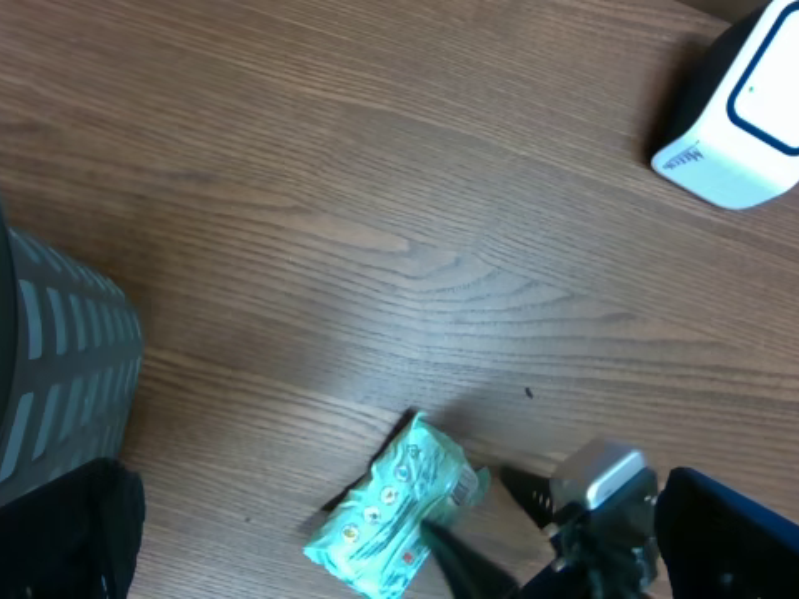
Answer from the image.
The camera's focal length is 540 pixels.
how far do my fingers have to go to hit the white barcode scanner at (781, 75), each way
[A] right 25.9 centimetres / down 5.0 centimetres / forward 31.8 centimetres [B] right 25.9 centimetres / up 5.0 centimetres / forward 31.8 centimetres [C] left 25.9 centimetres / down 5.0 centimetres / forward 31.8 centimetres [D] left 25.9 centimetres / up 5.0 centimetres / forward 31.8 centimetres
[B]
Robot, how far forward along the tool axis is the teal packet at (421, 483) from your fingertips?
[A] 6.0 centimetres [B] 20.7 centimetres [C] 11.1 centimetres
[B]
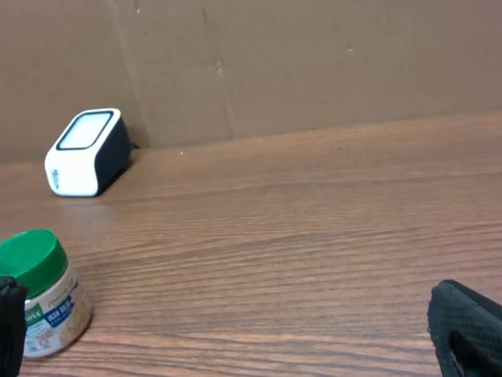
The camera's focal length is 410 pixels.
how far do my fingers have to go to hit the label at (56, 310), each way
[A] right 14.4 centimetres / up 17.5 centimetres / forward 16.4 centimetres [B] left 14.4 centimetres / up 17.5 centimetres / forward 16.4 centimetres [C] left 14.4 centimetres / down 17.5 centimetres / forward 16.4 centimetres [D] right 14.4 centimetres / down 17.5 centimetres / forward 16.4 centimetres
[C]
Robot, how far forward along the tool axis is the jar at (29, 257) from your fingertips?
[A] 37.7 centimetres [B] 8.3 centimetres [C] 3.9 centimetres [D] 17.7 centimetres
[D]
